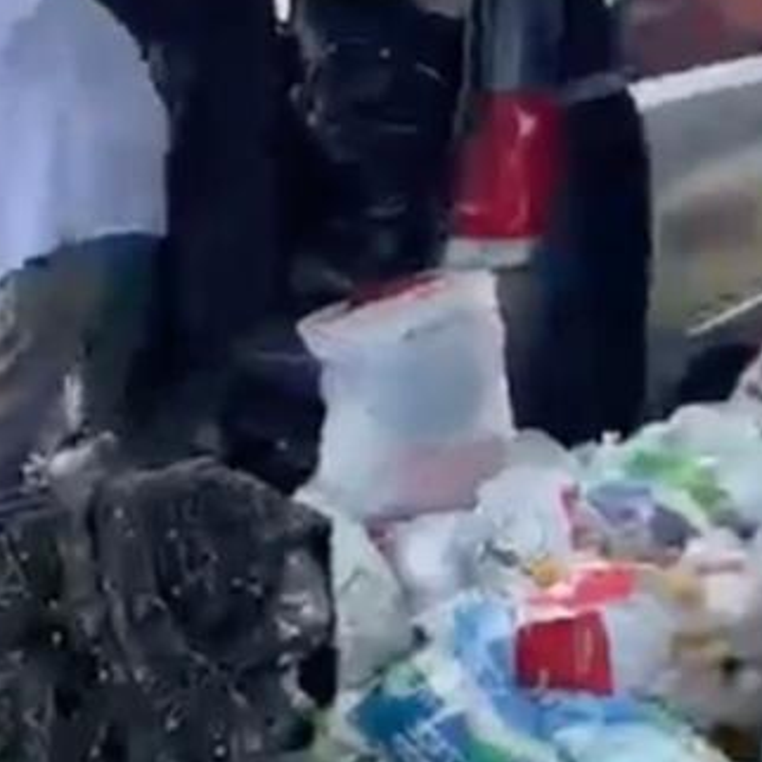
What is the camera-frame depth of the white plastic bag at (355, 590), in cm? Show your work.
Edge pixels: (311, 490), (354, 690)
Physical size parallel to the image plane: about 32.5 cm
Apparent size = sqrt((354 - 311)^2 + (690 - 490)^2) = 205 px
Focal length: about 2790 px
Depth = focal length * physical size / apparent size = 2790 * 32.5 / 205 = 442.3 cm
